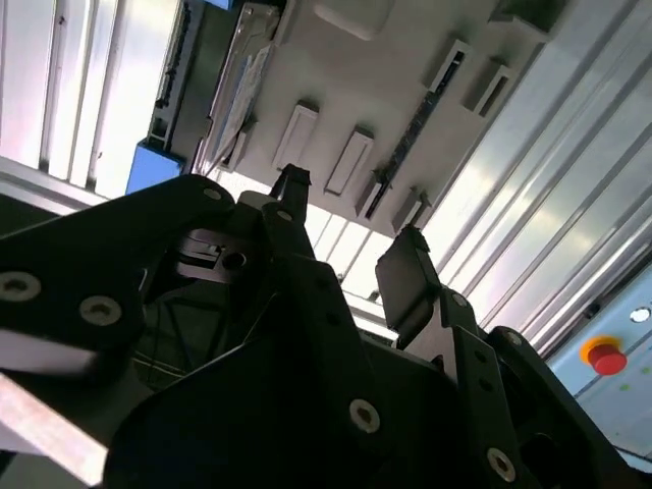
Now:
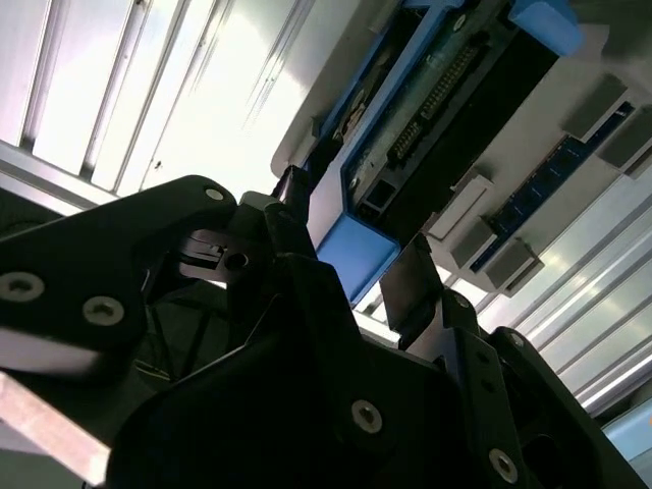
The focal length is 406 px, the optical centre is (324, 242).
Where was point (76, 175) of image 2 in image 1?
[36, 169]
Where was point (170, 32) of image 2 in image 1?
[86, 43]
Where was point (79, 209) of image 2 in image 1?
[48, 199]
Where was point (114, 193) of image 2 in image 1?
[68, 181]
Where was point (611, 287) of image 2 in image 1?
[517, 228]
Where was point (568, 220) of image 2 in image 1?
[456, 167]
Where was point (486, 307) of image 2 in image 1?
hidden
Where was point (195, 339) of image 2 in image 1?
[212, 339]
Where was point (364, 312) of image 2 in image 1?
hidden
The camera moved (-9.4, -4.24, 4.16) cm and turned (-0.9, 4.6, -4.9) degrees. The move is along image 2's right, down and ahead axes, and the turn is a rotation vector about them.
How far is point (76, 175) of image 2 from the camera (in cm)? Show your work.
Match in image 1: (36, 169)
Lens distortion: small
Without the rotation = (36, 169) rotated by (0.9, -4.6, 4.9) degrees = (-9, 130)
Parallax in x = -9 - 76 = -85 px
Pixels from centre = -9 - 324 = -333 px
Depth = (focal length · move right - pixels from centre · move ahead) / parallax = (406 · (-9.4) - (-333) · 4.16) / (-85) = (-3816.4 - (-1385.28)) / (-85) = -2431.12 / (-85) = 28.6 cm
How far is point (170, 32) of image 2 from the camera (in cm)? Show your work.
Match in image 1: (86, 43)
Lens distortion: small
Without the rotation = (86, 43) rotated by (0.9, -4.6, 4.9) degrees = (57, 2)
Parallax in x = 57 - 170 = -113 px
Pixels from centre = 57 - 324 = -267 px
Depth = (focal length · move right - pixels from centre · move ahead) / parallax = (406 · (-9.4) - (-267) · 4.16) / (-113) = (-3816.4 - (-1110.72)) / (-113) = -2705.68 / (-113) = 23.9 cm
